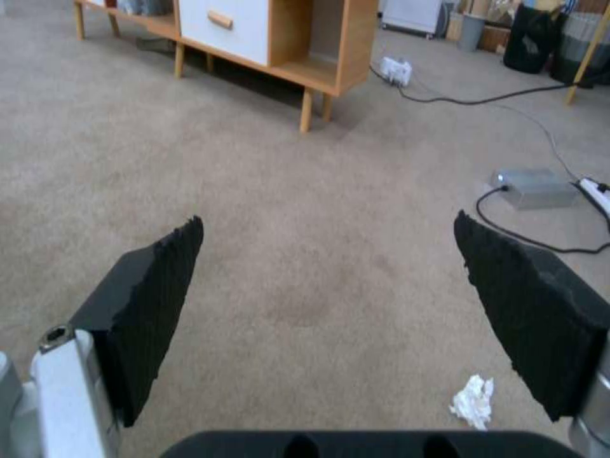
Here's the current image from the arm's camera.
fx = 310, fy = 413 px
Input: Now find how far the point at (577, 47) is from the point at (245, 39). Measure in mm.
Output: 2641
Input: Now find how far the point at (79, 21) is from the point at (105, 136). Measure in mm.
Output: 1086
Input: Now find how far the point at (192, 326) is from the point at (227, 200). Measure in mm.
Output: 340
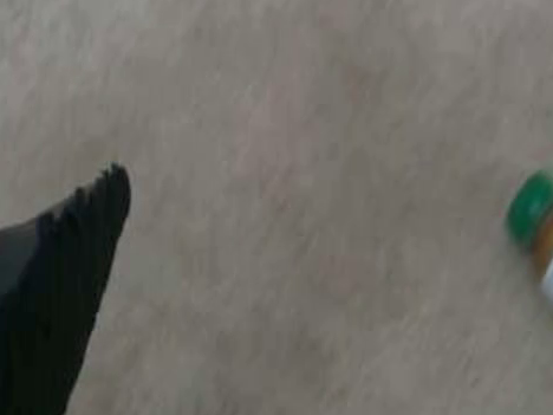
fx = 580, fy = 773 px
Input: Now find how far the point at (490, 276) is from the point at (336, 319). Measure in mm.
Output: 112
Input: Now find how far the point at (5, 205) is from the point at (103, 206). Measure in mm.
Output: 483
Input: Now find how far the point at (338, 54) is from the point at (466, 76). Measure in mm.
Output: 112
